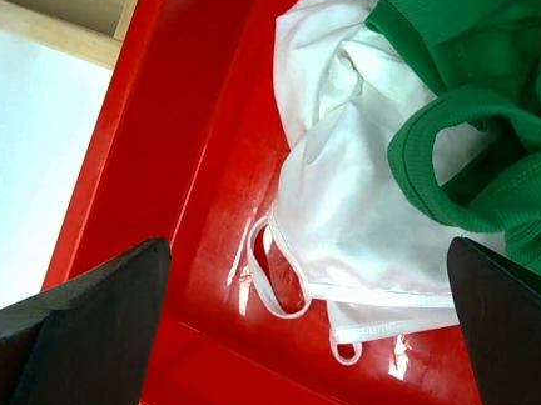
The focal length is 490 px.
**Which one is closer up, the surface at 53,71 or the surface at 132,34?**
The surface at 132,34

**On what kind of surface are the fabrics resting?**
A shiny red surface

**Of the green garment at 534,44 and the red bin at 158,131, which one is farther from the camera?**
The red bin

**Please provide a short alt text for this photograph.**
White and green fabric items lie in a glossy container between two dark gripper fingers.

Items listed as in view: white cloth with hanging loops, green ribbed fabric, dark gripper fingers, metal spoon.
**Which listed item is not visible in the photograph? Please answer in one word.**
Spoon

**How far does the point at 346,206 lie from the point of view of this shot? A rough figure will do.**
23 cm

